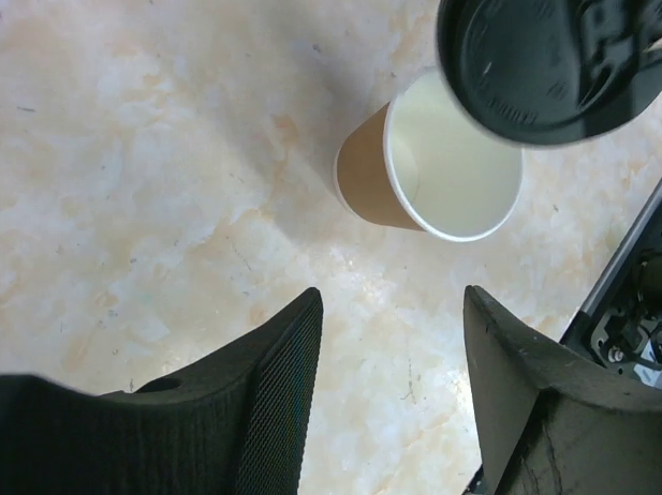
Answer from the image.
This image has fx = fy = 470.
my fingertips and the black lid at pixel [554, 69]: how far apart?
101 millimetres.
The cup at pixel [427, 174], left of the hand or right of it?
Right.
